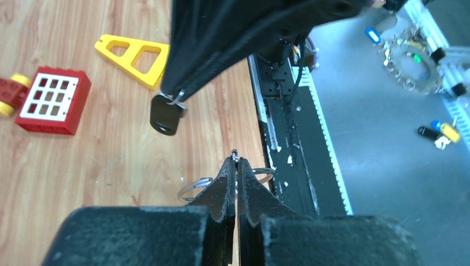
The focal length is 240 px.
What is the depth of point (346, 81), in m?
0.520
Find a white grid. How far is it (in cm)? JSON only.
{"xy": [66, 92], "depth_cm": 34.9}
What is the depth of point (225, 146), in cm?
40.5
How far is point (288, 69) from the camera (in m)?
0.491
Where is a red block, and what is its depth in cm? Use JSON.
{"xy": [51, 110], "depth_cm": 33.4}
